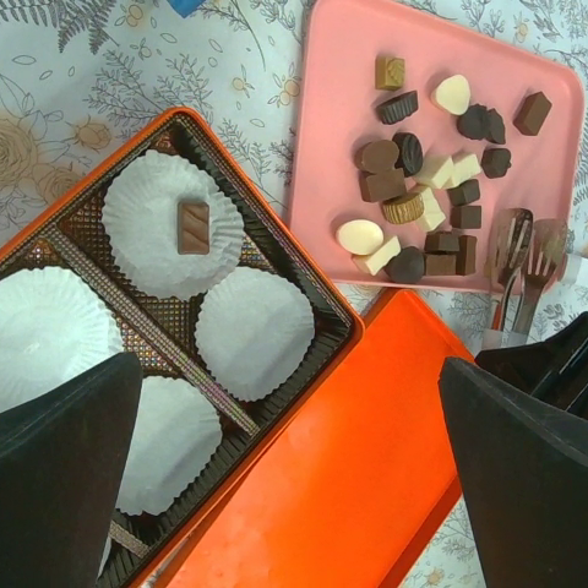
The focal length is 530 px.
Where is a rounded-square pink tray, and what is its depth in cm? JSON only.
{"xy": [360, 30], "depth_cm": 40.8}
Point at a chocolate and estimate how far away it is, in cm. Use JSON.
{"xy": [533, 110], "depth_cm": 48.4}
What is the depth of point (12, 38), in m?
0.308
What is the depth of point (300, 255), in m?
0.356
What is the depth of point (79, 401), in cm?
10.5
